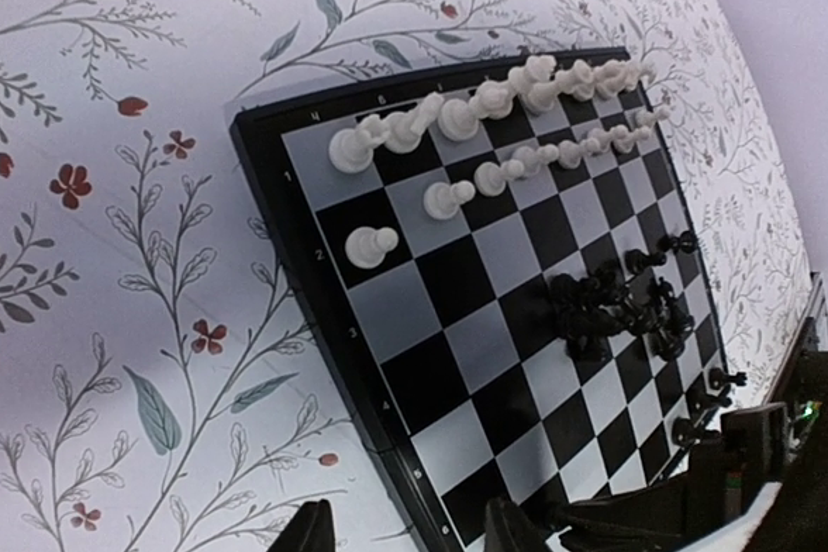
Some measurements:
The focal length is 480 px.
> Work out how far the gripper fingertips are from the stray black pawn seen at x=717, y=378. Give it in centimetres.
~31.0 cm
> Work out how far the gripper fingertips are from the chessboard seen at x=461, y=385. Give it in centimetres.
~10.7 cm
